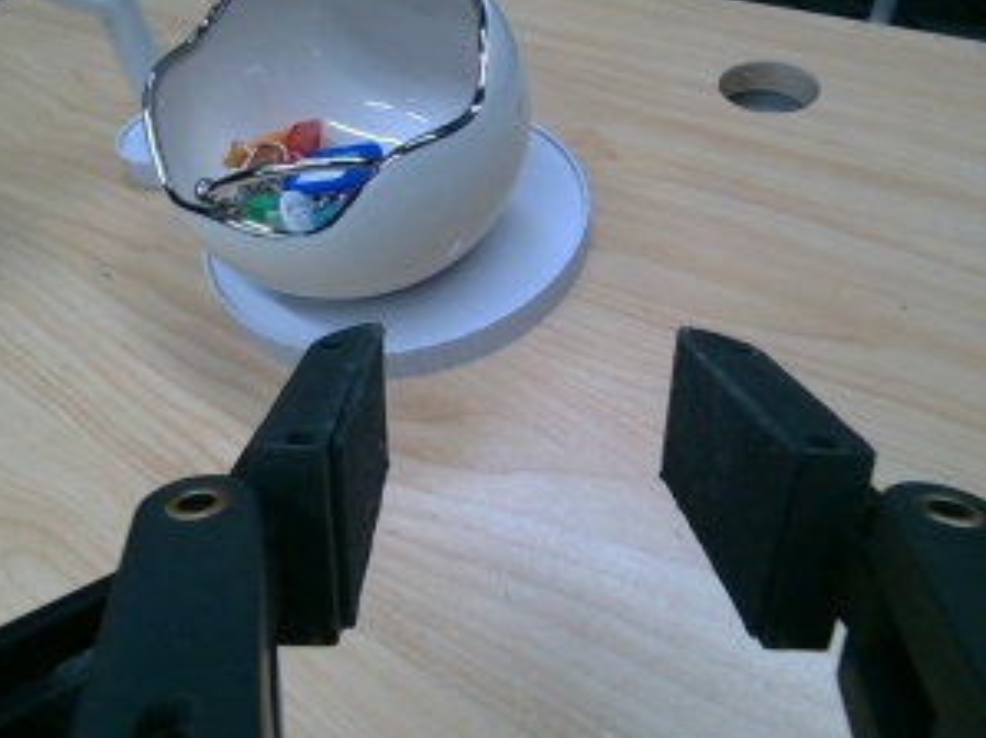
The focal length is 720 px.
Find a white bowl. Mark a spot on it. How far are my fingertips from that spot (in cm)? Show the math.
Where the fingertips would meet: at (527, 400), depth ≈ 11.2 cm
White bowl: at (367, 51), depth ≈ 29.1 cm
Forward = object depth − fingertip depth = 29.1 − 11.2 = 17.9 cm
Right of the fingertips ≈ -5.1 cm
Down from the fingertips ≈ -13.2 cm
Straight-line distance = √(forward² + right² + down²) = √(17.9² + (-5.1)² + (-13.2)²) = 22.8 cm
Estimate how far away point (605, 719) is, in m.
0.19
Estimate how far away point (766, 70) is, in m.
0.39
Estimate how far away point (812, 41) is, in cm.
39.1
